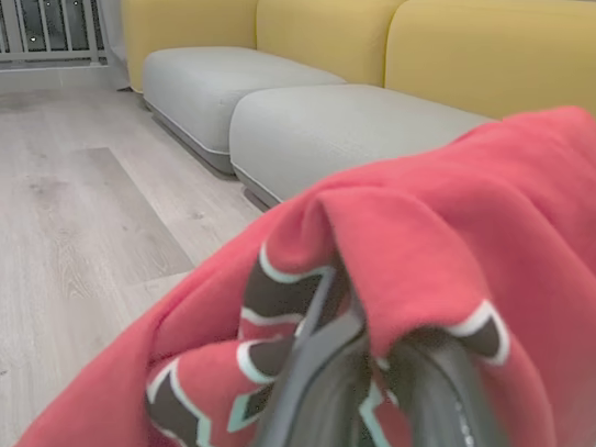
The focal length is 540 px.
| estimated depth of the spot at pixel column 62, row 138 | 2.48 m |
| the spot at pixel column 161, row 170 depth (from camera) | 2.10 m |
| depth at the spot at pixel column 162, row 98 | 2.46 m |
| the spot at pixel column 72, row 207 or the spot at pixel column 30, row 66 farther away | the spot at pixel column 30, row 66 |
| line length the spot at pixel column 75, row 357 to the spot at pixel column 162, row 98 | 1.58 m |
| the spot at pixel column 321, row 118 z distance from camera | 1.39 m |
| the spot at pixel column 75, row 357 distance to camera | 1.12 m |
